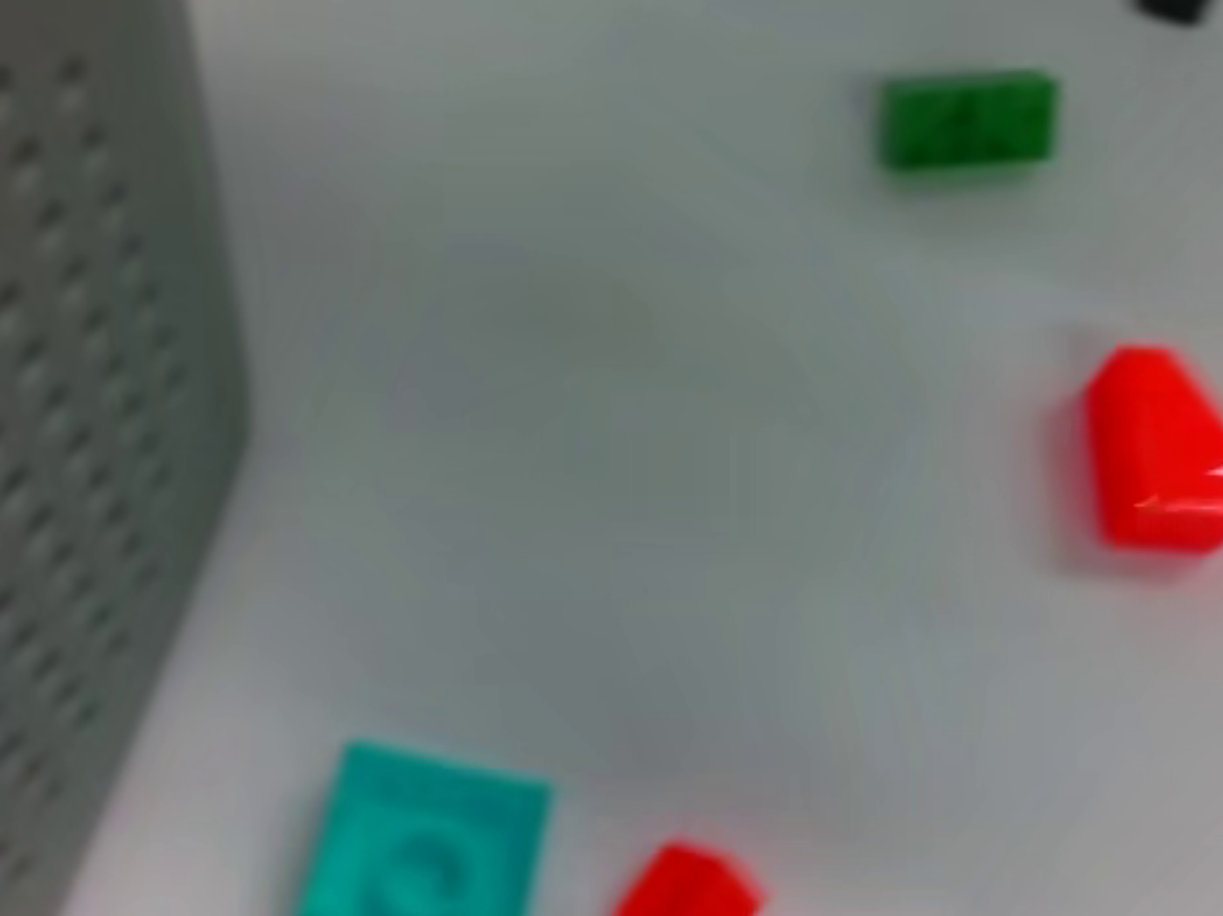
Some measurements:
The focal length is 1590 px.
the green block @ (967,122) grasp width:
18 mm
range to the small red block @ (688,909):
228 mm
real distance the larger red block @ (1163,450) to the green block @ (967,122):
75 mm
